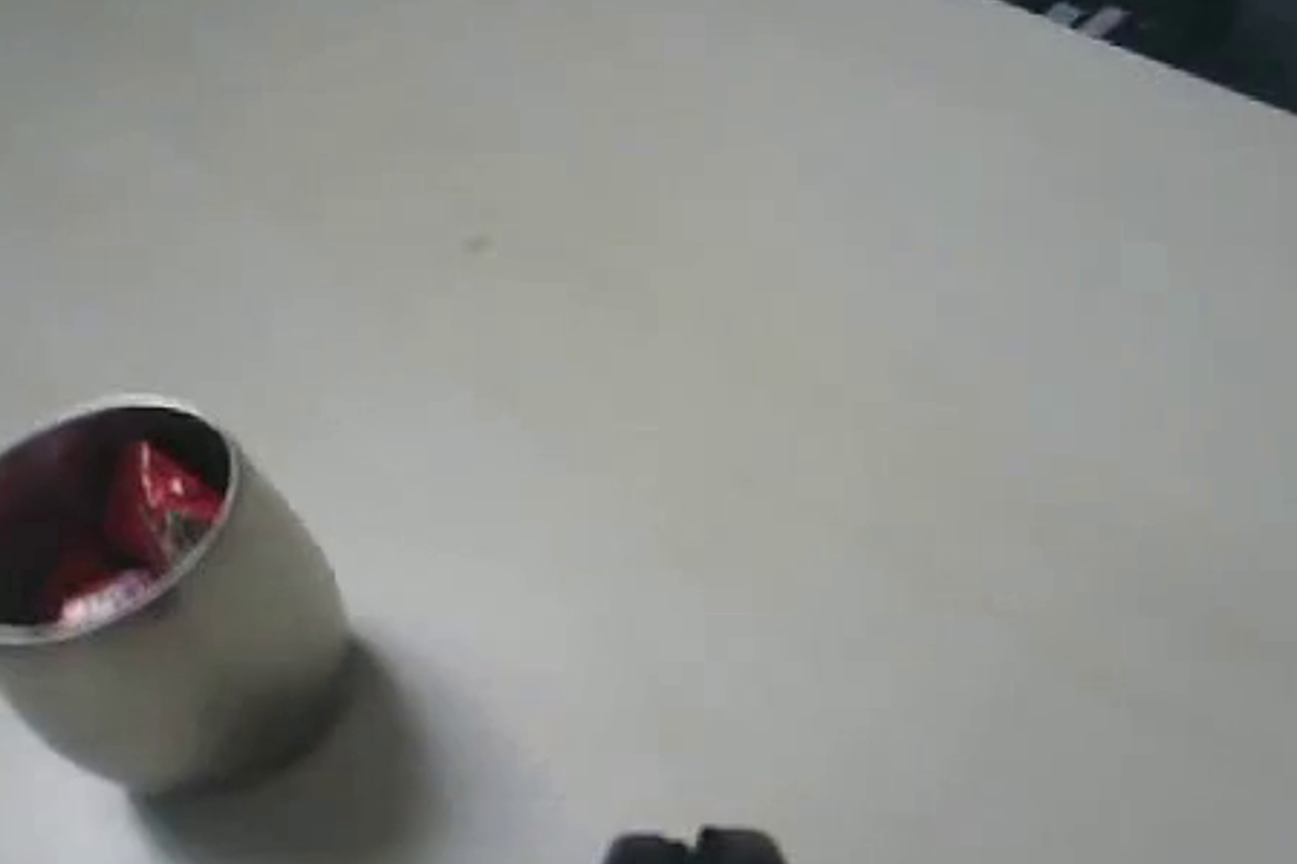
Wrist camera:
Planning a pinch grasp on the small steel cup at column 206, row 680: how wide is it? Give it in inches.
Best guess: 2.8 in.
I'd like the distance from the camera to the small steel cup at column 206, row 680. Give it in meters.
The depth is 0.301 m.
